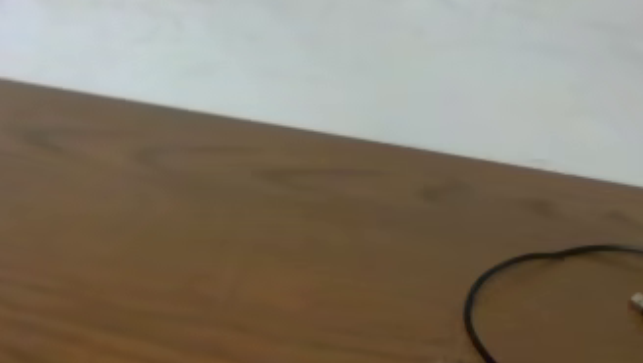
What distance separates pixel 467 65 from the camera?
0.558m

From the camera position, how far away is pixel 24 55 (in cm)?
64.6

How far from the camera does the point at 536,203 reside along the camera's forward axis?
0.531m

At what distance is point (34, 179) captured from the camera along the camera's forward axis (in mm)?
502

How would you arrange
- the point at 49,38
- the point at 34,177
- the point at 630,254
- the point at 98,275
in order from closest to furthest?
1. the point at 98,275
2. the point at 630,254
3. the point at 34,177
4. the point at 49,38

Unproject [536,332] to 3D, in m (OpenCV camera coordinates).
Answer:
(0.134, 0.094, 0.377)

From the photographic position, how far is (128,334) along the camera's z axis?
0.360m

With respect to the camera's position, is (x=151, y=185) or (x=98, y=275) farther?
(x=151, y=185)

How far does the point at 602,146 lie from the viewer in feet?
1.830

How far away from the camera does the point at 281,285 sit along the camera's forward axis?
40.7cm

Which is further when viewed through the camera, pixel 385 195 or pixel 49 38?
pixel 49 38

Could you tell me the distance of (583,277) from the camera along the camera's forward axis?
434 mm

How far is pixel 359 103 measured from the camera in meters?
0.593

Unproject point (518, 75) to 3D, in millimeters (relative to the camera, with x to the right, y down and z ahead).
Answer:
(174, -94, 551)

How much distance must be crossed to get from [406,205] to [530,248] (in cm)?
10.6

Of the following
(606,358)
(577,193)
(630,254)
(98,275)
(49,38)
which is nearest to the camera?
(606,358)

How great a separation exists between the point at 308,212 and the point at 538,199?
0.668ft

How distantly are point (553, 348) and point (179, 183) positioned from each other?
1.004ft

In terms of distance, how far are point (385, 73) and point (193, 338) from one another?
0.311m

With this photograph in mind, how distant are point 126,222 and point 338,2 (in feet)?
0.830

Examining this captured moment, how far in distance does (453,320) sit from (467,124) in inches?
9.69

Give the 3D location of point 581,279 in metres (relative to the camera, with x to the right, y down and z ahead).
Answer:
(0.187, 0.070, 0.431)

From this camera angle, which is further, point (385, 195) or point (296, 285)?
point (385, 195)
